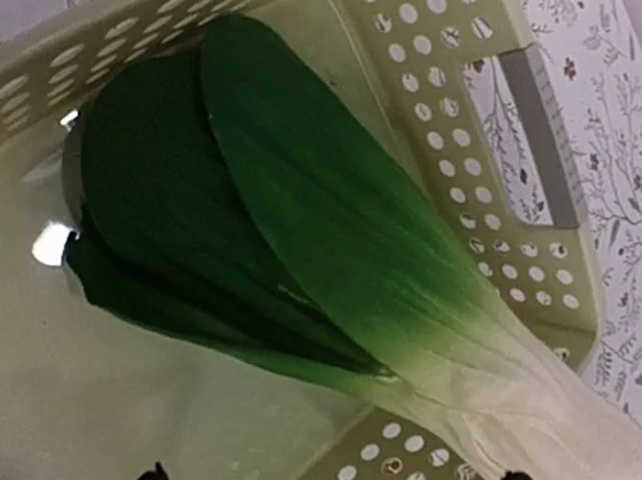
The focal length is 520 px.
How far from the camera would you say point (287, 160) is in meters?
0.145

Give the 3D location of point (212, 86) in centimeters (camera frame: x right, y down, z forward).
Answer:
(-3.2, -4.5, 14.6)

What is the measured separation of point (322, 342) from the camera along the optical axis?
5.62 inches

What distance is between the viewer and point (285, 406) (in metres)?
0.224

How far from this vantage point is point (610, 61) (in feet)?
1.202

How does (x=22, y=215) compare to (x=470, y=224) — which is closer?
(x=22, y=215)

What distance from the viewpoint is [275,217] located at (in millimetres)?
138

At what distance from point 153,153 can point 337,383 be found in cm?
8.5

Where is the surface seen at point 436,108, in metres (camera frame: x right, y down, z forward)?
(0.051, -0.058, 0.222)

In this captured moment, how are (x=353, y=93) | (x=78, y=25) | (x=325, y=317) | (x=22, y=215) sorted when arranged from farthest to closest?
(x=353, y=93) → (x=22, y=215) → (x=325, y=317) → (x=78, y=25)

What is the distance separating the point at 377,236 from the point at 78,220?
105 millimetres

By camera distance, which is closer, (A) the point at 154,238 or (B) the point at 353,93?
(A) the point at 154,238

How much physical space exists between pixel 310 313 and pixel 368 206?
0.114ft

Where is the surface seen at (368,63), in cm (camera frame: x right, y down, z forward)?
(2.2, -8.3, 23.3)

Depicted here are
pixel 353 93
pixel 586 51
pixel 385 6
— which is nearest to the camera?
pixel 385 6

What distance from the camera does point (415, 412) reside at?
0.501ft

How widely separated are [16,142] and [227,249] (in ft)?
0.291

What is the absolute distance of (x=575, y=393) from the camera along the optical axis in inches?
6.11

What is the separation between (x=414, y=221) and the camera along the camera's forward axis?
152mm

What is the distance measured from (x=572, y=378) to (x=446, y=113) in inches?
4.86

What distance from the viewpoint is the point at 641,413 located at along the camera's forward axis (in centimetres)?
46.8

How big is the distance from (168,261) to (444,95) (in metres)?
0.137

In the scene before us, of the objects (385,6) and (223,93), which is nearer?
(223,93)
